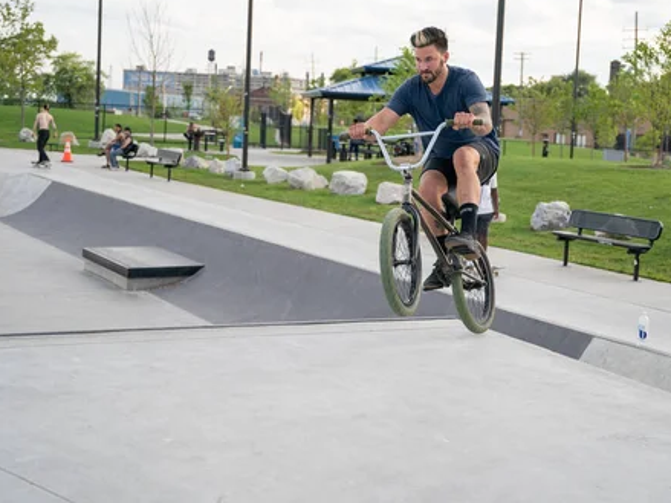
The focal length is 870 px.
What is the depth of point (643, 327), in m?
7.270
